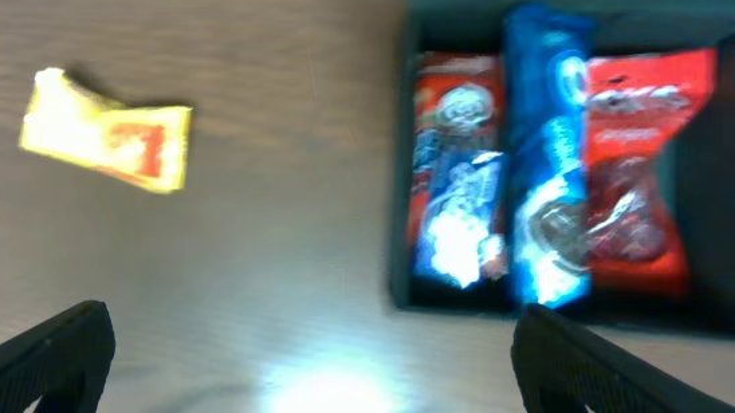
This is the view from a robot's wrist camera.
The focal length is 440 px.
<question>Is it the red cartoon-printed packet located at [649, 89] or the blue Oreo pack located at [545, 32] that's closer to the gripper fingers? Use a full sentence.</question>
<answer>Considering the red cartoon-printed packet located at [649, 89] and the blue Oreo pack located at [545, 32], the one nearest the gripper tips turns out to be the blue Oreo pack.</answer>
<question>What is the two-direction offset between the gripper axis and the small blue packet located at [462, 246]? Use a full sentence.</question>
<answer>The in-plane displacement from the gripper axis to the small blue packet located at [462, 246] amounts to 9.0 cm to the right and 7.8 cm down.</answer>
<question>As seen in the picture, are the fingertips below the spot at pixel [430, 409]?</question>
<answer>No.</answer>
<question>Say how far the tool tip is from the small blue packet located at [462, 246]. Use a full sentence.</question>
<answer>Measured at the fingertips, my distance to the small blue packet located at [462, 246] is 18.2 cm.</answer>
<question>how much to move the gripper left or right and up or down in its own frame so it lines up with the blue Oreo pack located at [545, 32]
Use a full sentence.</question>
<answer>Aligning the claw with the blue Oreo pack located at [545, 32] in the end effector's frame takes 13.6 cm to the right and 3.5 cm up.</answer>
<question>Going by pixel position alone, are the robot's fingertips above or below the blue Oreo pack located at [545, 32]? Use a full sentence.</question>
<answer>In the photo, the robot's fingertips are below the blue Oreo pack located at [545, 32].</answer>
